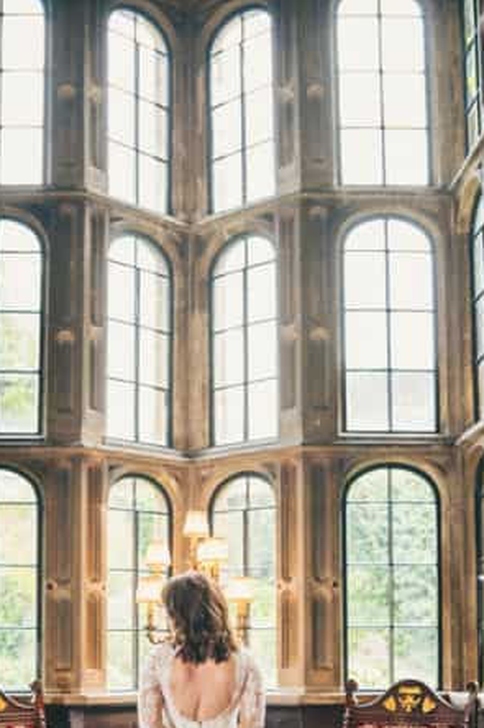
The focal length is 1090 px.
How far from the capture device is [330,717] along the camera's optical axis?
18.4ft

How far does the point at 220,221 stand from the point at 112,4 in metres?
1.48

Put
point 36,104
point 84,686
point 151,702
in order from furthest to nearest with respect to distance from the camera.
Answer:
point 36,104
point 84,686
point 151,702

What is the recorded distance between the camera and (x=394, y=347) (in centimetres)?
645

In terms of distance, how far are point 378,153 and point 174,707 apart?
413 cm

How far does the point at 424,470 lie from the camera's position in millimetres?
6198

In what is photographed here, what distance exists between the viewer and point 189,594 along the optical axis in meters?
3.55

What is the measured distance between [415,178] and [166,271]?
160 cm

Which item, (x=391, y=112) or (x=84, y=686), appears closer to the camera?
(x=84, y=686)

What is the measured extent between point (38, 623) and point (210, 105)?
3466 mm

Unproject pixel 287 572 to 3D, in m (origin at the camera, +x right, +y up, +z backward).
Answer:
(0.26, -1.18, -6.06)

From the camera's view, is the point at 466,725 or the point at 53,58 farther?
the point at 53,58

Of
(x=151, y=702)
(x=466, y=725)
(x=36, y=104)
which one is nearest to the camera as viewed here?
(x=151, y=702)

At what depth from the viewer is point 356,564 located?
607 centimetres

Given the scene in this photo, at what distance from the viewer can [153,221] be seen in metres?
6.87

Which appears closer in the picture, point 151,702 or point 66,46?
point 151,702

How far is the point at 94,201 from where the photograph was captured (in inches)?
258

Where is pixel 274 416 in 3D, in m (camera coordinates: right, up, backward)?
(0.19, -0.32, -6.46)

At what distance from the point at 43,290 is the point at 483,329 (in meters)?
2.52

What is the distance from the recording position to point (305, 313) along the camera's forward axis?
6.41 metres

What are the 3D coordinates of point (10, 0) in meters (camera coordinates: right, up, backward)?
(-1.40, 2.14, -6.98)

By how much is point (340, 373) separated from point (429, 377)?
51 centimetres

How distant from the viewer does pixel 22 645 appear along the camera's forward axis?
5870mm
